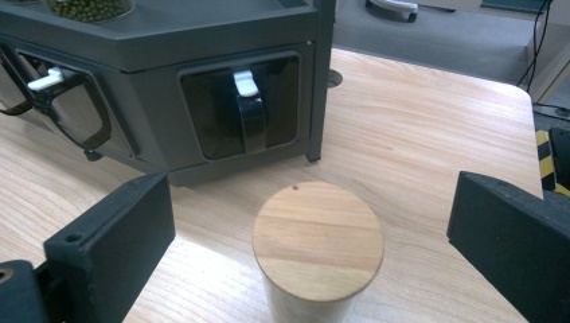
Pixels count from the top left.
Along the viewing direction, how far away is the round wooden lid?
Approximately 13.5cm

